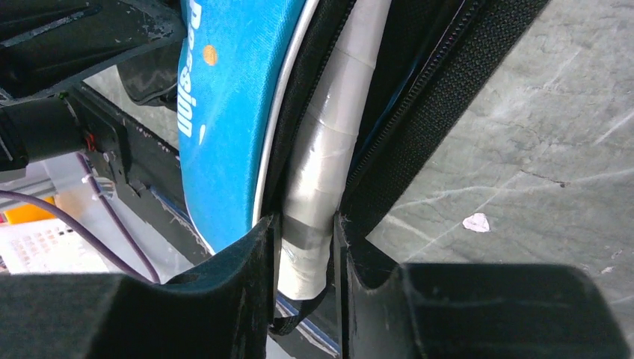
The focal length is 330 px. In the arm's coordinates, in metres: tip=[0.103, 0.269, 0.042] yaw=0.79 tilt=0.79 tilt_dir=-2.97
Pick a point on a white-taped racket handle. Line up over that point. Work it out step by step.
White-taped racket handle: at (330, 149)
Going straight down, the gripper lands at: (310, 218)
Error right in the image ~ 0.013 m
Error up in the image ~ 0.038 m
Image right, in the arm's axes = (cos(yaw), sin(yaw)) = (cos(0.79), sin(0.79)) = (0.704, 0.710)
Image up, in the arm's axes = (-sin(yaw), cos(yaw)) = (-0.710, 0.704)
Move = error right * image right + error up * image up = 0.013 * (0.704, 0.710) + 0.038 * (-0.710, 0.704) = (-0.018, 0.036) m
Target = tip + move = (0.103, 0.269) + (-0.018, 0.036) = (0.085, 0.305) m
Distance to move = sqrt((-0.018)**2 + 0.036**2) = 0.040 m
Lined up before moving (within 0.02 m)? 0.040 >= 0.02, so no
